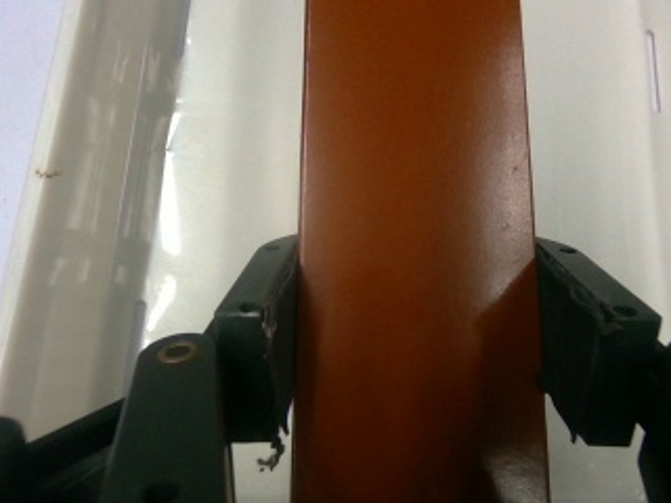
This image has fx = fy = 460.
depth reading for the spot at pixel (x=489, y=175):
9.1 centimetres
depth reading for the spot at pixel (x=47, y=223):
11.1 centimetres
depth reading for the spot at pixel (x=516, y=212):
8.9 centimetres
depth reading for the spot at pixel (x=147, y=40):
14.8 centimetres
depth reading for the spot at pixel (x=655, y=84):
16.4 centimetres
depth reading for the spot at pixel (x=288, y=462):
11.8 centimetres
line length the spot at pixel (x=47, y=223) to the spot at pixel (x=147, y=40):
7.1 centimetres
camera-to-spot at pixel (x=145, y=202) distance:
14.5 centimetres
